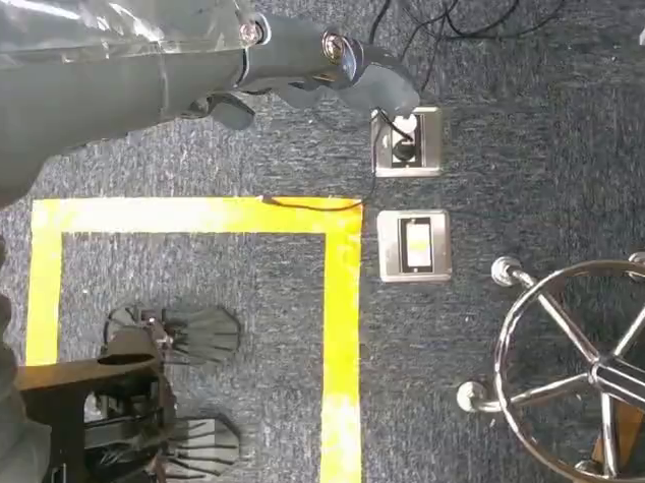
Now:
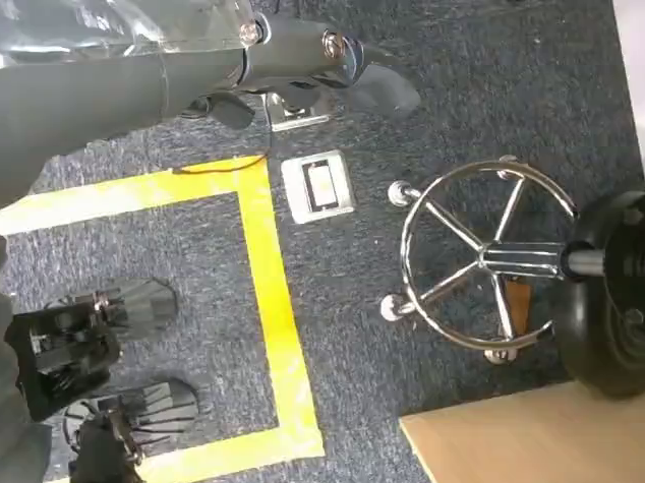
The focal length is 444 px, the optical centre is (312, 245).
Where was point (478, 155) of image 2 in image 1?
[607, 244]
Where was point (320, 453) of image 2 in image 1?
out of view
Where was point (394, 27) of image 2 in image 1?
[534, 85]
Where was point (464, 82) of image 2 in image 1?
[606, 158]
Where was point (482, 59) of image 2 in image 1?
[634, 135]
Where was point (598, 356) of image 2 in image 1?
out of view
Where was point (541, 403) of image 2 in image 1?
out of view
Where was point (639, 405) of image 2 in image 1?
out of view
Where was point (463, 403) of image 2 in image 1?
out of view
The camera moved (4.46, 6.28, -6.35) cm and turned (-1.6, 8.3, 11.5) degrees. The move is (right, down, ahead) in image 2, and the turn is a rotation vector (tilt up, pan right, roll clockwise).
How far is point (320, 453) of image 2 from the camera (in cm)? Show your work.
Match in image 1: out of view, so can't triangulate
Depth by eye ≈ 79.1 cm
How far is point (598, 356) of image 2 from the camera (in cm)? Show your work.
Match in image 1: out of view, so can't triangulate
Depth by eye ≈ 65.3 cm
